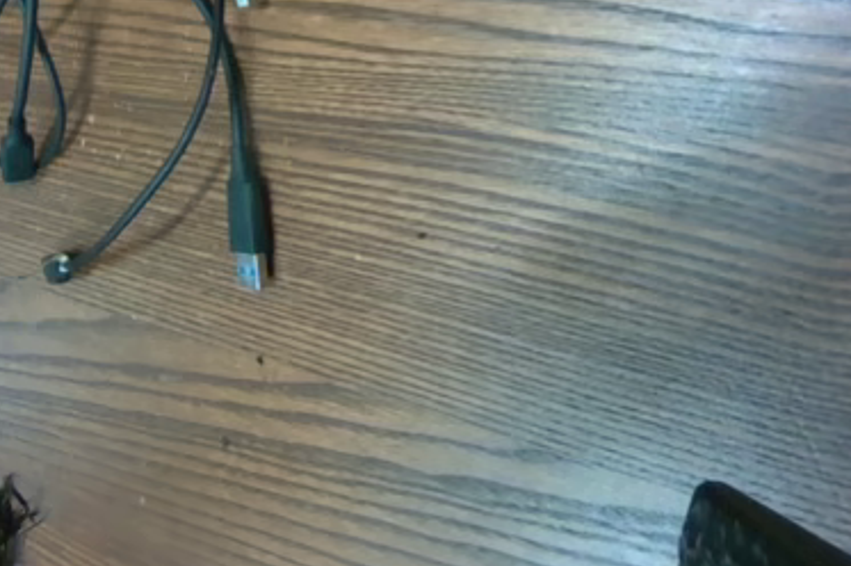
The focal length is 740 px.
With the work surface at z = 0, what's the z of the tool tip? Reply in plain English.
I'd estimate 12.9 cm.
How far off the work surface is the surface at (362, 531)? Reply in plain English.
It's 0.0 cm up.
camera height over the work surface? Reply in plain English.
The camera is at 20.3 cm.
